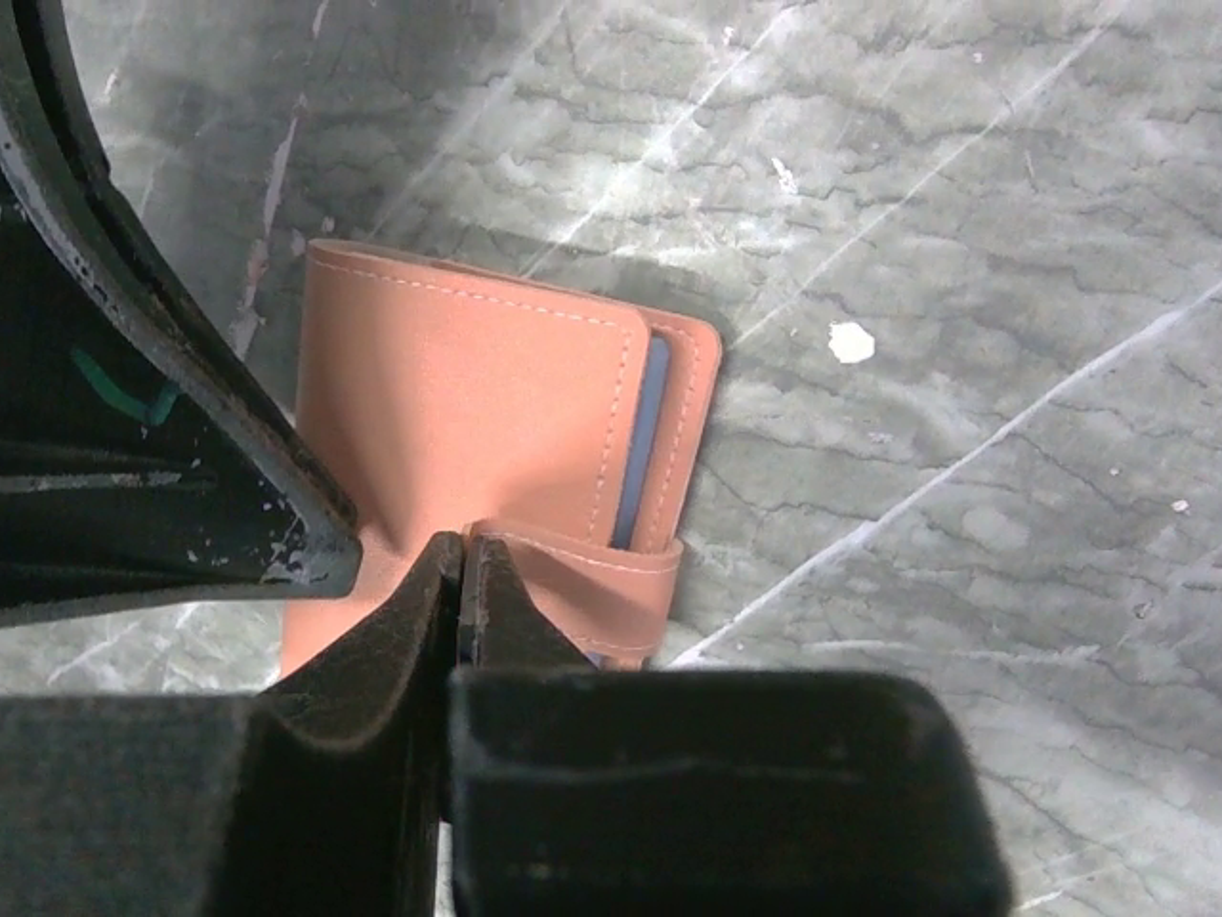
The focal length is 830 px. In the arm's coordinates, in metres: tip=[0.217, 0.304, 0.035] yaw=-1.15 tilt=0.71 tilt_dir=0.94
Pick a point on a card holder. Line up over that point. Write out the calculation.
Card holder: pixel (468, 367)
Going straight down, the gripper lands at: (496, 537)
Gap right in the picture: about -0.005 m
Gap up in the picture: about 0.032 m
Picture right, in the arm's axes = (cos(yaw), sin(yaw)) = (cos(-1.15), sin(-1.15)) = (0.408, -0.913)
Picture up, in the arm's axes = (-sin(yaw), cos(yaw)) = (0.913, 0.408)
Move = gap right * picture right + gap up * picture up = -0.005 * (0.408, -0.913) + 0.032 * (0.913, 0.408) = (0.027, 0.018) m
Target = tip + move = (0.217, 0.304) + (0.027, 0.018) = (0.244, 0.322) m
Distance to move = sqrt(0.027^2 + 0.018^2) = 0.032 m
Lined up to begin with (within 0.02 m)? 0.032 >= 0.02, so no
